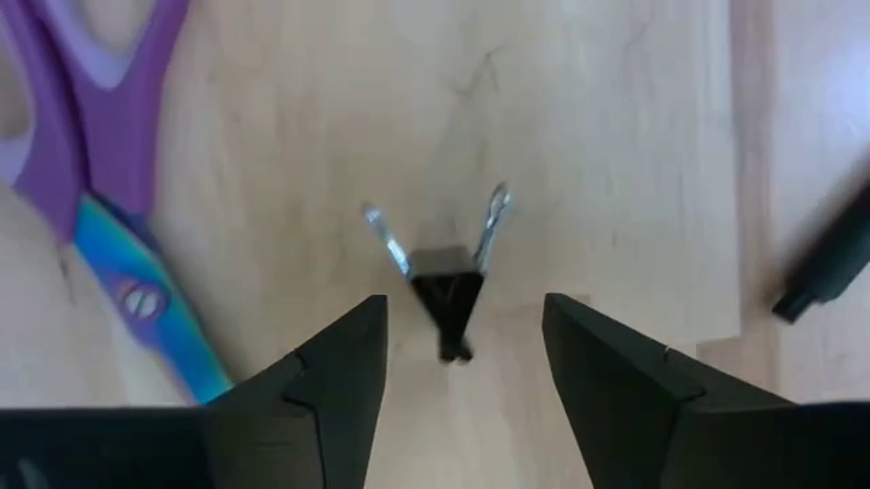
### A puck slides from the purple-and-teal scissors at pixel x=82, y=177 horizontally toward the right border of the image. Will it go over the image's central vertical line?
Yes.

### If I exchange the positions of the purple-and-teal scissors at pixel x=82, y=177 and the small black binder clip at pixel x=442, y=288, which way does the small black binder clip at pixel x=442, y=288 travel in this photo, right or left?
Left.

